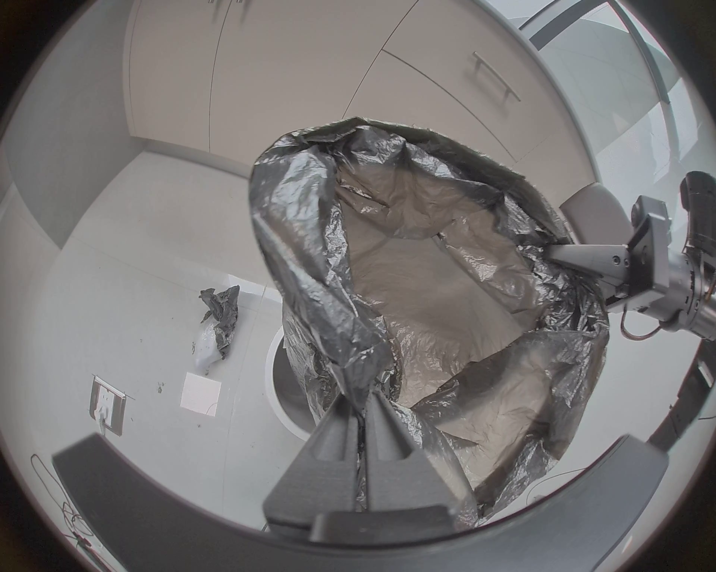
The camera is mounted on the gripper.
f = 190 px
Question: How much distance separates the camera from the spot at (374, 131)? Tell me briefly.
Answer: The spot at (374, 131) sits about 8.3 centimetres away.

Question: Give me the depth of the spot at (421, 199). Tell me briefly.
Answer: Around 12.2 centimetres.

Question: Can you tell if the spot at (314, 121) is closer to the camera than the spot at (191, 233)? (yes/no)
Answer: yes

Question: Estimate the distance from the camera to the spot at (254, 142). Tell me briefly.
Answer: Close to 44.0 centimetres.

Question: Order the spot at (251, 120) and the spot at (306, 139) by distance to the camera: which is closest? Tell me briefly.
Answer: Looks like the spot at (306, 139).

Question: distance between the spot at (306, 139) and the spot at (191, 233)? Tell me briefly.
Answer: It comes to 61.3 centimetres.

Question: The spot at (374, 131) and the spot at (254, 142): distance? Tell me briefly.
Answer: roughly 58.1 centimetres

